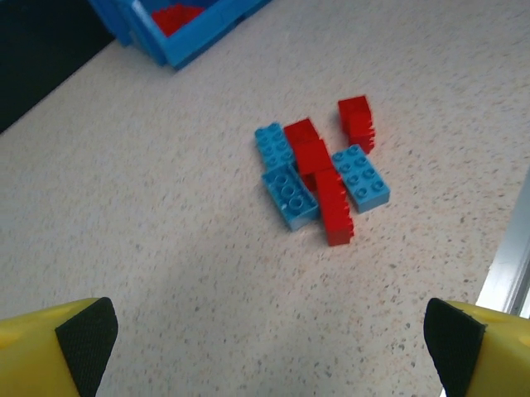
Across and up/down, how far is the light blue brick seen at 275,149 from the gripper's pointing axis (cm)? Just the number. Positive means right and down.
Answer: [+0.5, +3.8]
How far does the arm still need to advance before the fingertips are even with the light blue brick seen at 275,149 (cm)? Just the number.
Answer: 26.5
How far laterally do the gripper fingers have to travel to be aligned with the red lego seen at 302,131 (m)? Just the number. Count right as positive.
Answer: +0.034
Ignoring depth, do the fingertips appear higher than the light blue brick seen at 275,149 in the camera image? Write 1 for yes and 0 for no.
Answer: 0
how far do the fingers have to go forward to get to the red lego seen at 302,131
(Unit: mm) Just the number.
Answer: 273
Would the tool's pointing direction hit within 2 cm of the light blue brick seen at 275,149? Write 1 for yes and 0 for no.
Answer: 0
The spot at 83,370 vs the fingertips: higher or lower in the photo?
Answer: lower
